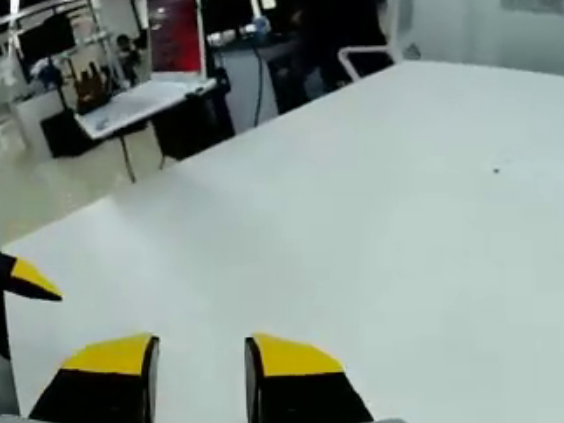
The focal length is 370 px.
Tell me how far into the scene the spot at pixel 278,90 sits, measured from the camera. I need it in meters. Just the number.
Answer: 2.011
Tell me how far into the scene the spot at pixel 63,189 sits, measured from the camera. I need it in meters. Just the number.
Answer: 2.343
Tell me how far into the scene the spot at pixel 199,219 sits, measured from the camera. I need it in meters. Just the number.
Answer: 0.477
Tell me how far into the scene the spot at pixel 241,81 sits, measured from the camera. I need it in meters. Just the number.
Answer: 1.989
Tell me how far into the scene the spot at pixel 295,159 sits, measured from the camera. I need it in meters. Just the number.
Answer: 0.584
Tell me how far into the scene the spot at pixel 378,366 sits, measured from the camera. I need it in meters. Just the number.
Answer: 0.261
